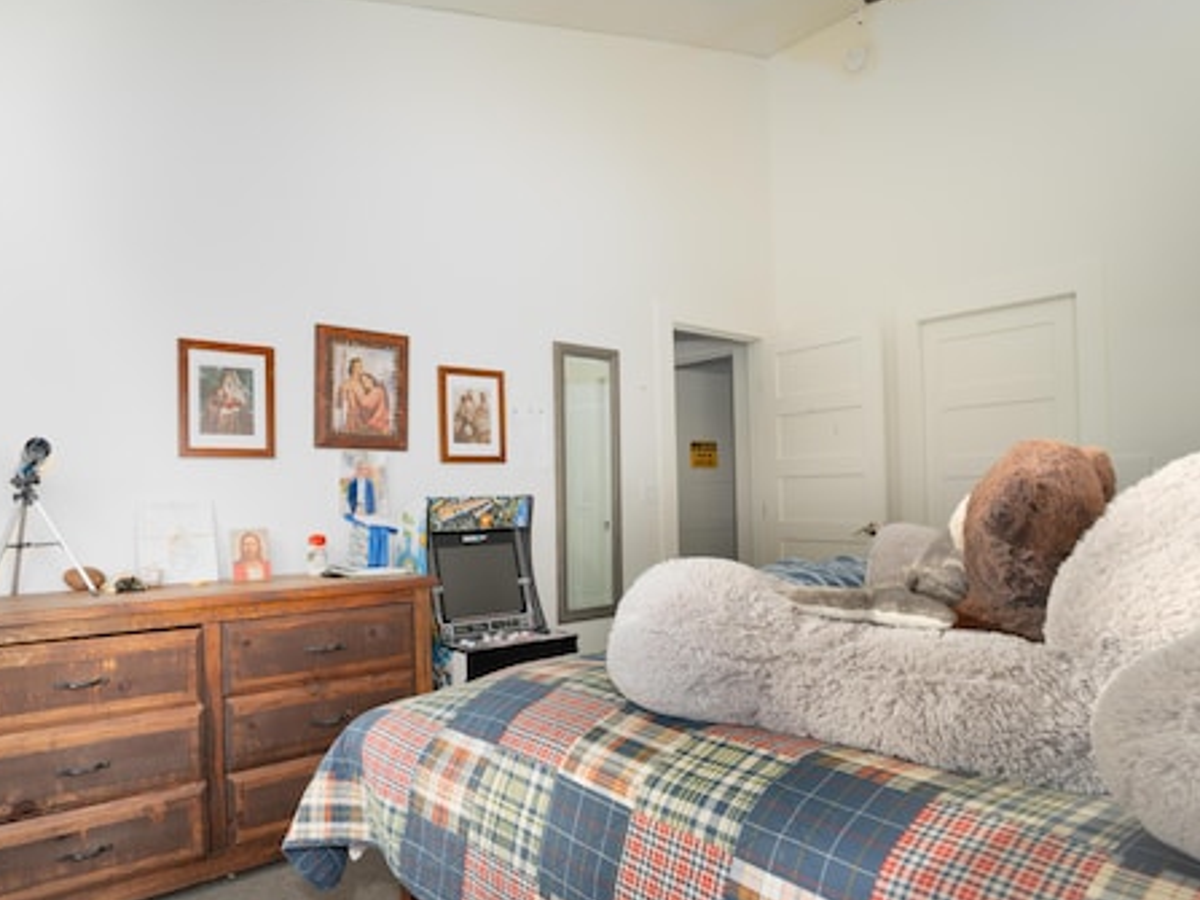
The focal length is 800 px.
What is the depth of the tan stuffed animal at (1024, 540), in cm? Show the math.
Edge pixels: (1066, 443), (970, 629)
True size ≈ 24.5 cm
Size in pixels = √((1066 − 970)² + (629 − 443)²) = 209 px
Depth = focal length × true size / size in pixels = 800 × 24.5 / 209 = 93.8 cm
